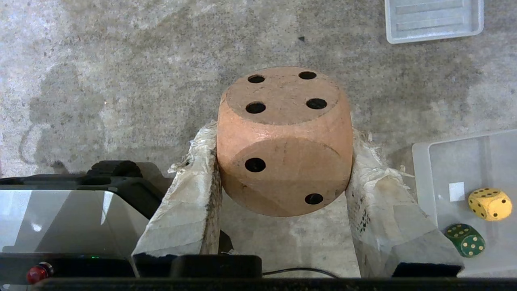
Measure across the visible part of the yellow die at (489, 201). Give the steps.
Real size ≈ 6.7 cm
Endpoints: (489, 188), (489, 220)
Apparent size = 220 - 188 = 32 px
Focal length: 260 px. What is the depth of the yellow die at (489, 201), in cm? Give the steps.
Distance from the camera = focal length × real size / apparent size = 260 × 6.7 / 32 = 54.4 cm
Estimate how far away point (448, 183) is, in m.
0.570
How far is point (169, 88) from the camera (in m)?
0.580
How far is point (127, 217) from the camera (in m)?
0.354
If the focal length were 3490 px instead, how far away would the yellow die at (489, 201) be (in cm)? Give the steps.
Distance from the camera = focal length × real size / apparent size = 3490 × 6.7 / 32 = 730.7 cm
